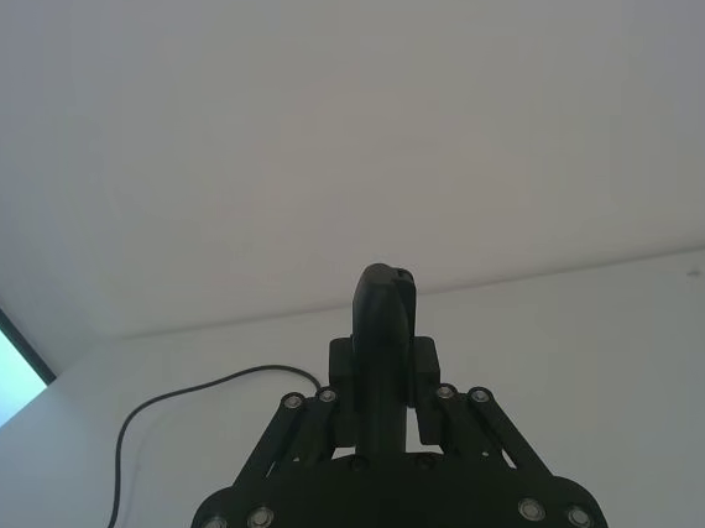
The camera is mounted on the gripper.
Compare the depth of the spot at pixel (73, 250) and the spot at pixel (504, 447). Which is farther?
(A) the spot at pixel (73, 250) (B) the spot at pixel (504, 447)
(A) the spot at pixel (73, 250)
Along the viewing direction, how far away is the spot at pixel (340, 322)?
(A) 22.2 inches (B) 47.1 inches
(A) 22.2 inches
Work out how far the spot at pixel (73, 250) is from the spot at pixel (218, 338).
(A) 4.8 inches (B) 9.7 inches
(B) 9.7 inches
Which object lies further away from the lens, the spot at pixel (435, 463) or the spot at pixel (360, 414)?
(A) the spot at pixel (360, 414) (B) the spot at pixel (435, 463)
(A) the spot at pixel (360, 414)
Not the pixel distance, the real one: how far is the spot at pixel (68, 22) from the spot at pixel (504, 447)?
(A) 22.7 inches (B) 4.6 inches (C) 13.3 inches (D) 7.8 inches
(A) 22.7 inches
